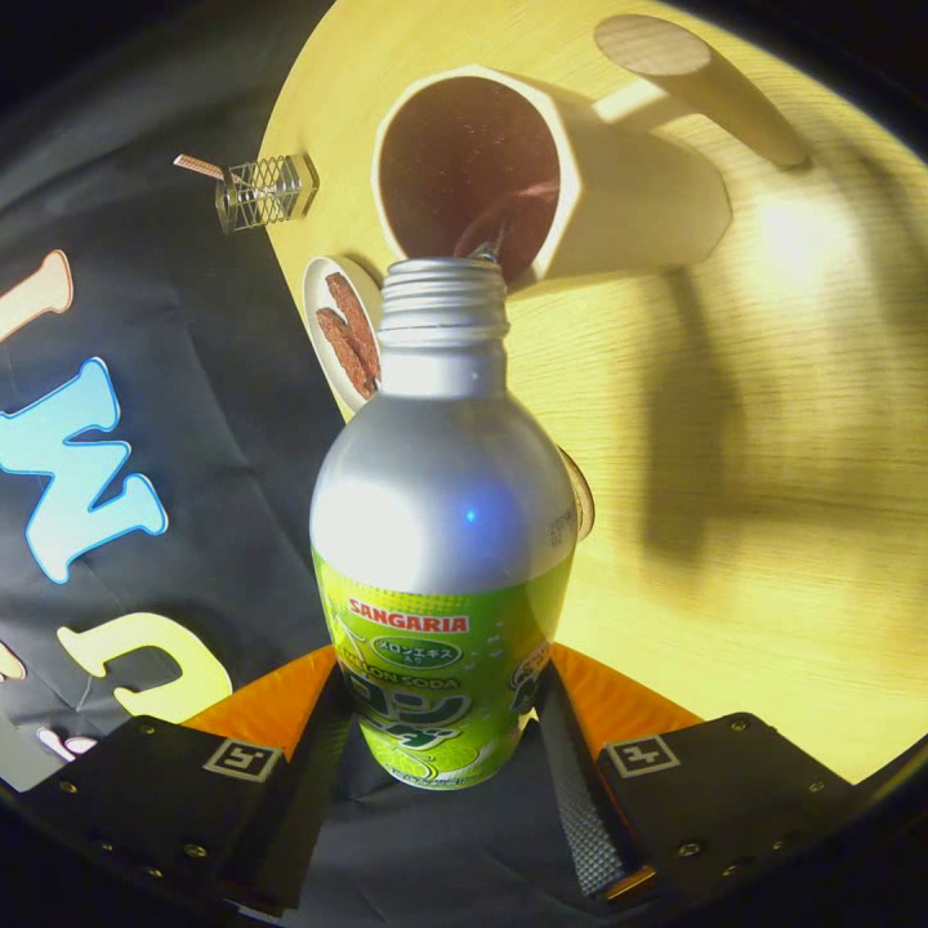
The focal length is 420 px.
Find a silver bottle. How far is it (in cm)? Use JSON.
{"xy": [442, 516], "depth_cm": 7.5}
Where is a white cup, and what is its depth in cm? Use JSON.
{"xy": [548, 181], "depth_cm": 13.0}
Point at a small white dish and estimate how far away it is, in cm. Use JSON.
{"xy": [342, 329], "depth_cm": 42.6}
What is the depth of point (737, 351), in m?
0.14
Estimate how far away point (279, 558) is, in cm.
62.9
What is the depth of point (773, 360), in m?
0.13
